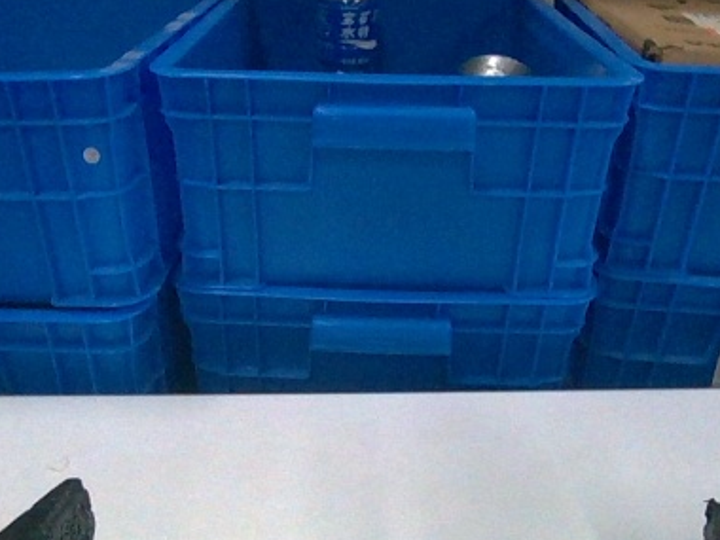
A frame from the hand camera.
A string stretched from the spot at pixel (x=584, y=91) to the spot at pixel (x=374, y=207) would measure 15.4 cm.
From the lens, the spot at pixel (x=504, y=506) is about 44.5 cm away.
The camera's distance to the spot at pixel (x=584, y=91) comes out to 49.3 cm.
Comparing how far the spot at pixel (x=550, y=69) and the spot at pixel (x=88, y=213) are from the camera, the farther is the spot at pixel (x=550, y=69).
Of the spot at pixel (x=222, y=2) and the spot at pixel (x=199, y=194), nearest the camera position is the spot at pixel (x=199, y=194).
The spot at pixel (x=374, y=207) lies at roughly 53.2 cm from the camera.
